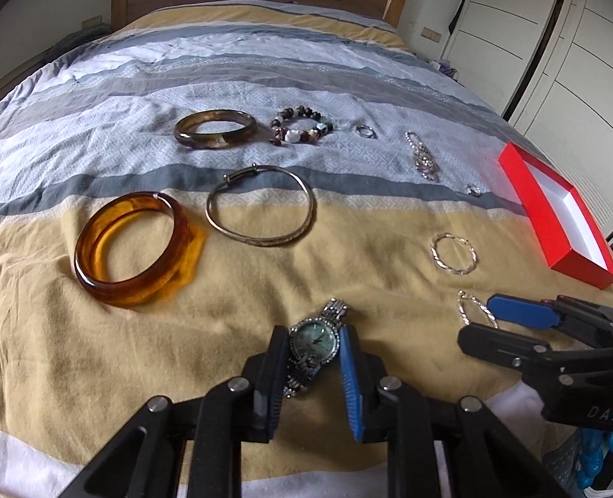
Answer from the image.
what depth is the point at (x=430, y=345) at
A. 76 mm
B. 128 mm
B.
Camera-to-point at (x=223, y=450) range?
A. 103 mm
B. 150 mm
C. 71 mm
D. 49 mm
D.
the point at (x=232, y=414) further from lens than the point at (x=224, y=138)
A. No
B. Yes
A.
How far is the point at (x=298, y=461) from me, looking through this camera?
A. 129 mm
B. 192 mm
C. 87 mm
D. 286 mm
C.
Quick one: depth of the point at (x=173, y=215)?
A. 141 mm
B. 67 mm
A.
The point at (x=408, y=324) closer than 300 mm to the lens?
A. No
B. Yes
B.
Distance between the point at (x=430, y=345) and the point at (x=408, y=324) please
18 mm
